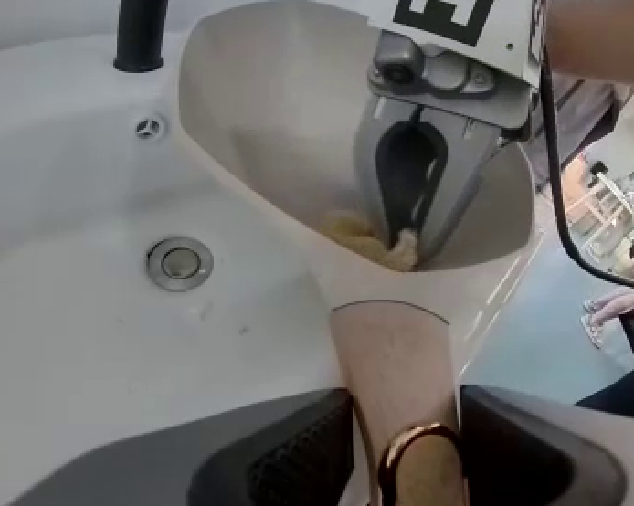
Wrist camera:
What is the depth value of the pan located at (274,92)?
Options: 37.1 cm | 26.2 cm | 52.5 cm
26.2 cm
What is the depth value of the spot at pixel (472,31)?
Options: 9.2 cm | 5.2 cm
9.2 cm
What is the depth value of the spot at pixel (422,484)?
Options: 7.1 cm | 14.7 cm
7.1 cm
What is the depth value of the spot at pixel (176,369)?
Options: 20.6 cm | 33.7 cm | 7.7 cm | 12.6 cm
20.6 cm
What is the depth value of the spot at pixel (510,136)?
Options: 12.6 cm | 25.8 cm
12.6 cm
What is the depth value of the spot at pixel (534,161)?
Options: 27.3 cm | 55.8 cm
55.8 cm
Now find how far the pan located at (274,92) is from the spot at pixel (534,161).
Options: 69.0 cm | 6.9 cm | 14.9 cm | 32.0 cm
69.0 cm
